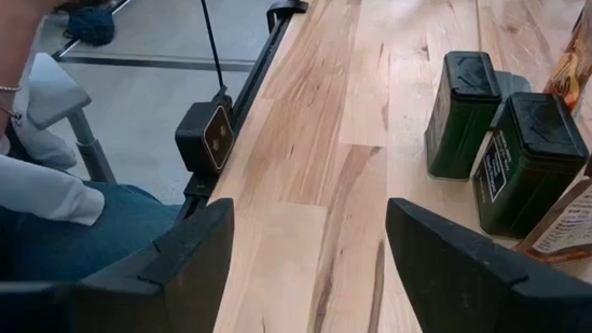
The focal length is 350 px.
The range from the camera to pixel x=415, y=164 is 298mm.
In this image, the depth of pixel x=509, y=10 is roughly 469mm.
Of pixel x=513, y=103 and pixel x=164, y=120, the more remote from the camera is pixel x=164, y=120.
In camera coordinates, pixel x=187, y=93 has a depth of 1710mm.
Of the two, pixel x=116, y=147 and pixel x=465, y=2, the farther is pixel x=116, y=147.
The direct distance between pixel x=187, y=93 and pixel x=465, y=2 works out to 1453mm.
